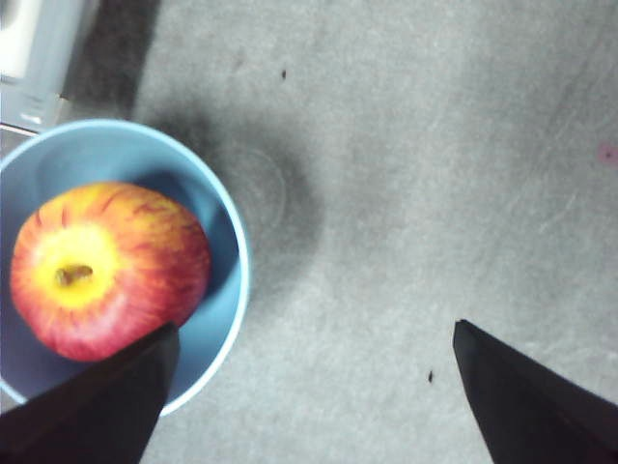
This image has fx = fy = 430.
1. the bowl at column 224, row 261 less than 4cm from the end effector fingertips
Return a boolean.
false
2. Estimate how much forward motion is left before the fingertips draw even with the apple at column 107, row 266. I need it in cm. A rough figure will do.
4cm
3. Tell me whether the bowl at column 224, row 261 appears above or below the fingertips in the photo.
above
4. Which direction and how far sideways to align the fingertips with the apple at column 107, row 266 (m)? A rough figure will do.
left 0.08m
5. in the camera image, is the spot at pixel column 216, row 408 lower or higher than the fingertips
lower
